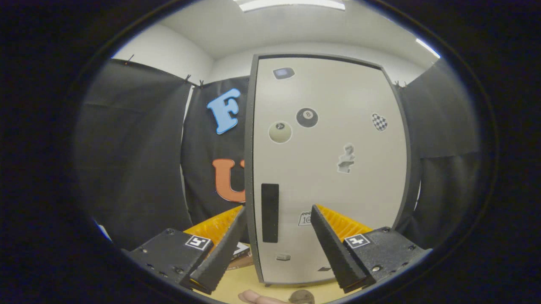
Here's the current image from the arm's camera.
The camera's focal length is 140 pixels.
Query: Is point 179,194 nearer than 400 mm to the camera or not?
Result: No
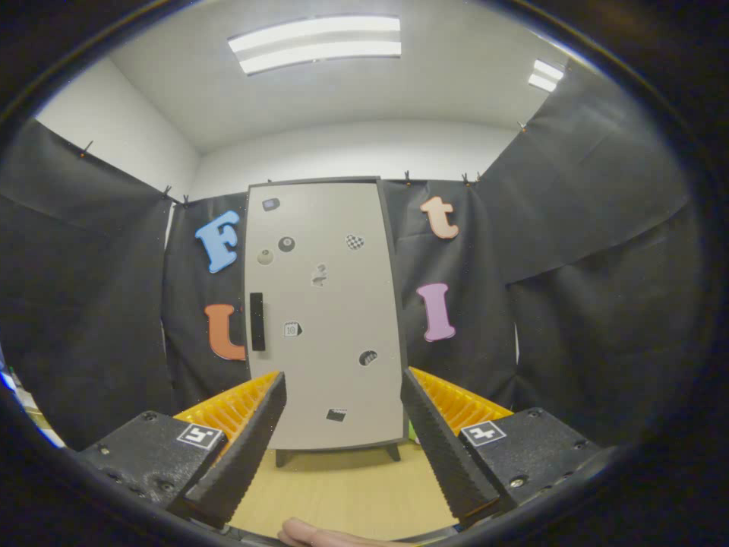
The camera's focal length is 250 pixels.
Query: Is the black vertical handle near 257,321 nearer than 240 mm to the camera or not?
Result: No
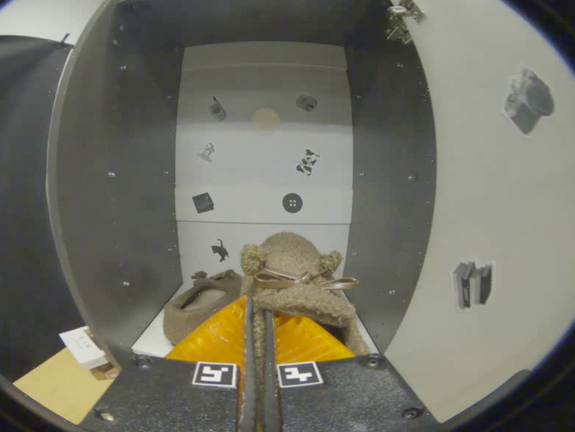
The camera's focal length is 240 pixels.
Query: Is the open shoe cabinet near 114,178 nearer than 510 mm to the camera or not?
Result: Yes
